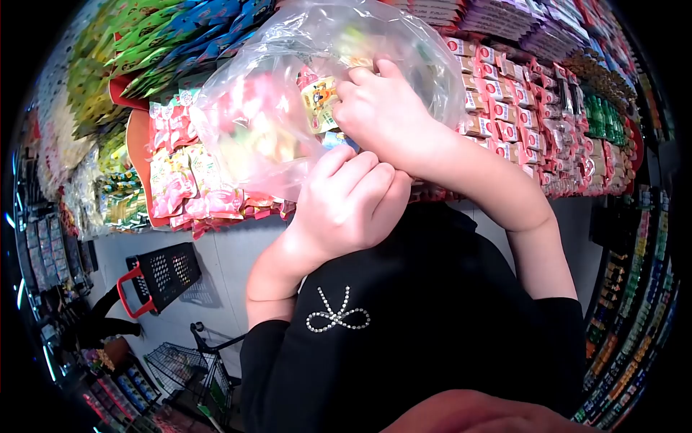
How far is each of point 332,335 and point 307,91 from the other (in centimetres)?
28.5

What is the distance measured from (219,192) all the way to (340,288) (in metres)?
0.225

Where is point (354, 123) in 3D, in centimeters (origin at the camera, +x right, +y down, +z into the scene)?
(0.5, -7.8, 16.3)

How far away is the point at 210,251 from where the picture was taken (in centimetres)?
150.6

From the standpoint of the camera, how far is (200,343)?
55.50 inches

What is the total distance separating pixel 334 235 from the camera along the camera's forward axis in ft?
0.496

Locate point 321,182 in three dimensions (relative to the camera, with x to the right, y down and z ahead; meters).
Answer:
(-0.018, -0.027, 0.152)

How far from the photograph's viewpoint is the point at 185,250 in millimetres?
1409

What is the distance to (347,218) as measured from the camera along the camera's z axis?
14.2cm

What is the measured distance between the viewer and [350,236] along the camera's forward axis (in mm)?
146

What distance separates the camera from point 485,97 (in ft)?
0.804

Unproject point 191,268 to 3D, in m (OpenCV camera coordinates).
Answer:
(-1.240, 0.364, 1.414)

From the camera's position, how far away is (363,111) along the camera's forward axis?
15.4 centimetres

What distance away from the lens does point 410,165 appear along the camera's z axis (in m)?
0.165
